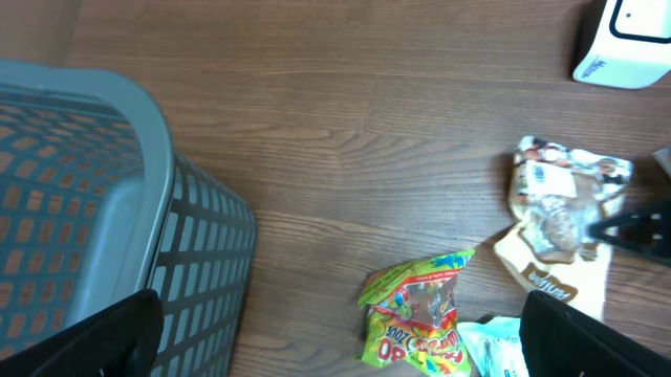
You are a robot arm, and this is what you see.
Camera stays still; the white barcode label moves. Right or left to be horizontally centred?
left

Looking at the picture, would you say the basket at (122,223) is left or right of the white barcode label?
left

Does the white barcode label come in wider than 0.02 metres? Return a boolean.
true

